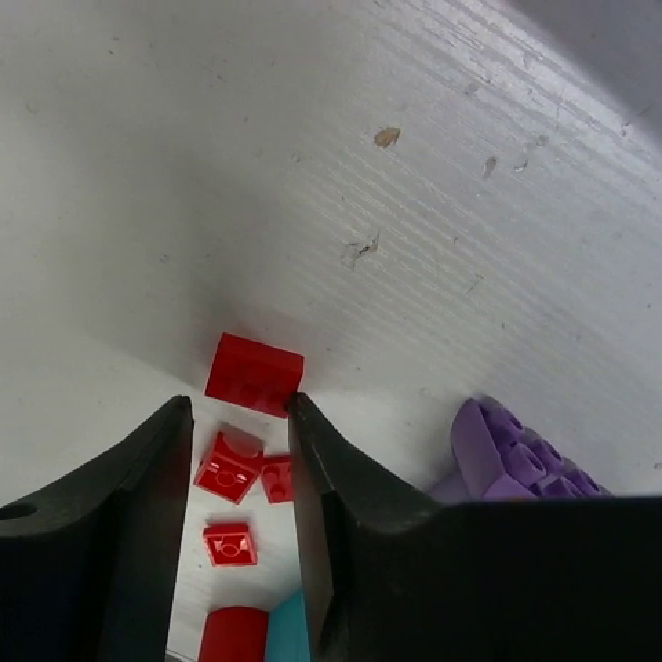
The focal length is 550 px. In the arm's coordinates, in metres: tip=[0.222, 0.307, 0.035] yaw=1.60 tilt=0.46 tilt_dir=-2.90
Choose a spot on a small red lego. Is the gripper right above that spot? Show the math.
Small red lego: pixel (254, 375)
Going straight down, the gripper lands at: (241, 401)
Error right in the image ≈ 0.004 m
Error up in the image ≈ 0.008 m
Image right, in the arm's axes = (cos(yaw), sin(yaw)) = (cos(1.60), sin(1.60)) = (-0.029, 1.000)
Image up, in the arm's axes = (-sin(yaw), cos(yaw)) = (-1.000, -0.029)
Move = error right * image right + error up * image up = 0.004 * (-0.029, 1.000) + 0.008 * (-1.000, -0.029) = (-0.008, 0.004) m
Goal = tip + move = (0.222, 0.307) + (-0.008, 0.004) = (0.214, 0.311) m
Distance to move = sqrt((-0.008)^2 + 0.004^2) = 0.009 m
Lined up (within 0.02 m)? 0.009 < 0.02, so yes
